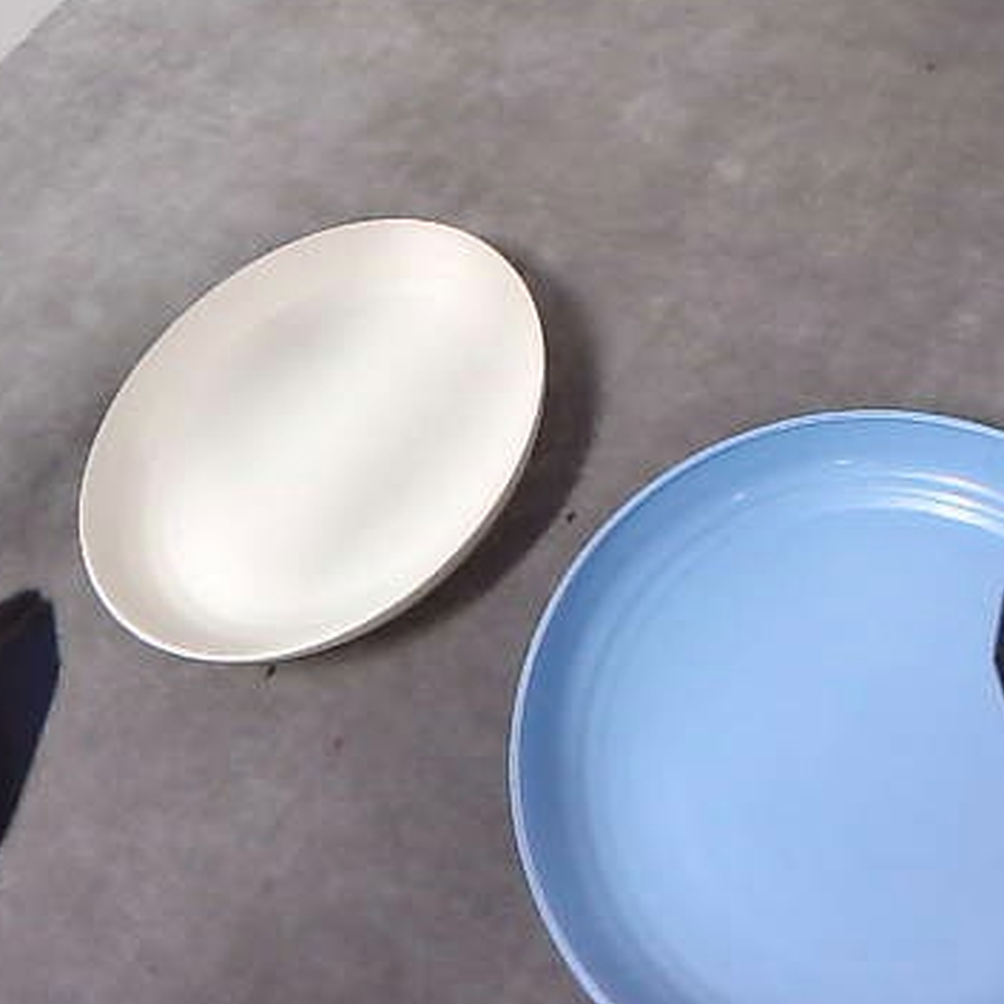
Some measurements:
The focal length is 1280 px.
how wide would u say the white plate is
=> 0.199 metres
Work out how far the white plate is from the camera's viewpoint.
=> 0.517 metres
